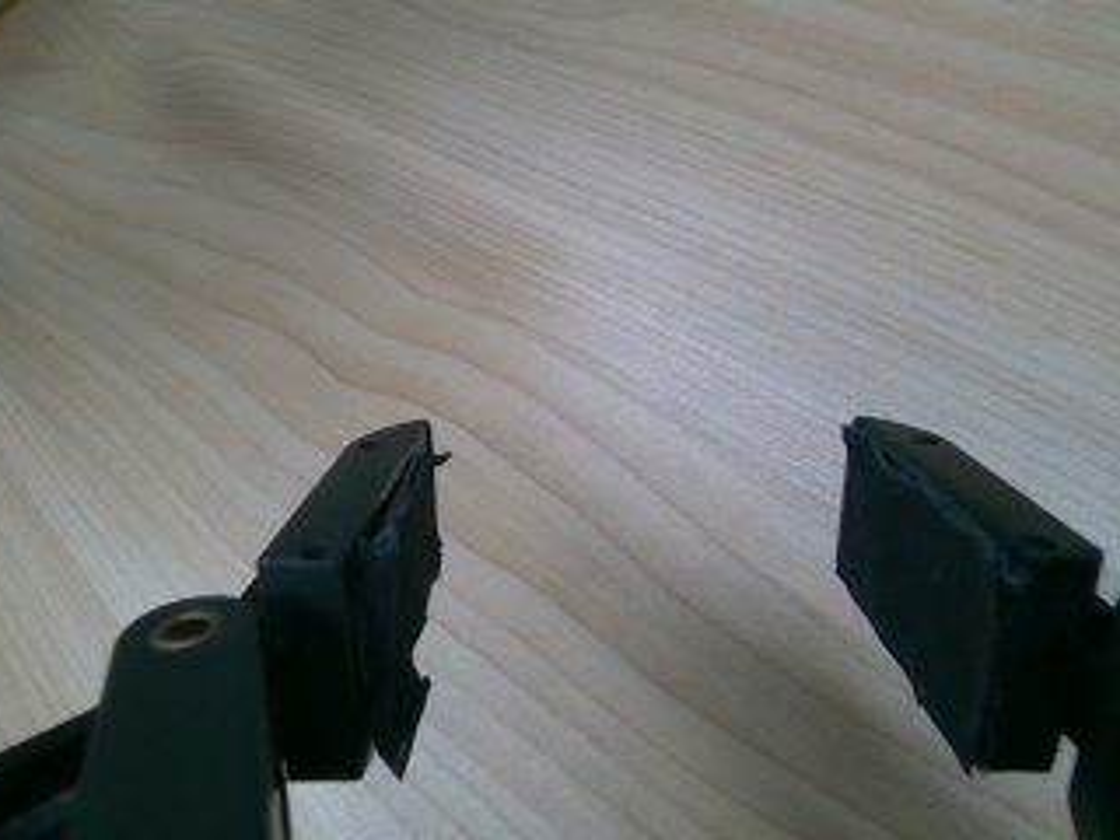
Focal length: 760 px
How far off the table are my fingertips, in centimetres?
3.3
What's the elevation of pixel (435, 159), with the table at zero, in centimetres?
0.0
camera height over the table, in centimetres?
13.6
